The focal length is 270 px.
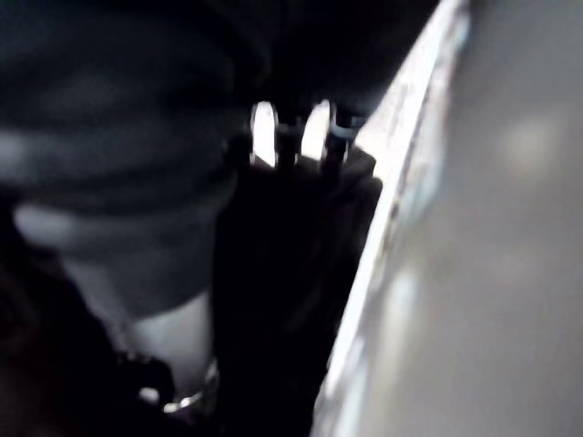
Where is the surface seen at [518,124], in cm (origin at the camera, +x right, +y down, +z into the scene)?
(9.3, -4.1, 10.8)

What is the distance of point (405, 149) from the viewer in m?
0.078

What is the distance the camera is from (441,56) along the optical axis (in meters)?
0.077

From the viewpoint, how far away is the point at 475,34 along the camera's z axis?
0.071m

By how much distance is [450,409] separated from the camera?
0.051 m

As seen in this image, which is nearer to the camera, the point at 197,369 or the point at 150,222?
the point at 150,222

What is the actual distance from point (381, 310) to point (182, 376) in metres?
0.055

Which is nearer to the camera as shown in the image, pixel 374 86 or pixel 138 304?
pixel 138 304

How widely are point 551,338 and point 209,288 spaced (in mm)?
65

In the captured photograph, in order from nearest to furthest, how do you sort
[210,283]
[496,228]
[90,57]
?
[90,57] → [210,283] → [496,228]

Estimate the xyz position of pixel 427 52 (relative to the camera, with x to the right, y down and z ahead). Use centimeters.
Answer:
(4.2, -5.2, 8.1)

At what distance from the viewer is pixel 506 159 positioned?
0.369 feet

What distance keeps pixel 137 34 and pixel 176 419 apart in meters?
0.082

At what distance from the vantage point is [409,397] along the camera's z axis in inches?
4.25

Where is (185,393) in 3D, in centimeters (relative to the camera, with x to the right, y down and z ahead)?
(-2.5, 4.3, 7.2)

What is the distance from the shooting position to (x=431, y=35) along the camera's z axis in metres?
0.079

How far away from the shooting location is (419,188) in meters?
0.070

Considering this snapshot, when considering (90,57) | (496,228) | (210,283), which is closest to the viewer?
(90,57)

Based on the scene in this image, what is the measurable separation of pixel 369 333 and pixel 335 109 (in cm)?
7.1

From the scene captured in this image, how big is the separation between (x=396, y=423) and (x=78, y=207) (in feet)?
0.421

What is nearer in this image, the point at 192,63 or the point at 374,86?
the point at 192,63

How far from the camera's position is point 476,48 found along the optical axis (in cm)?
7.0
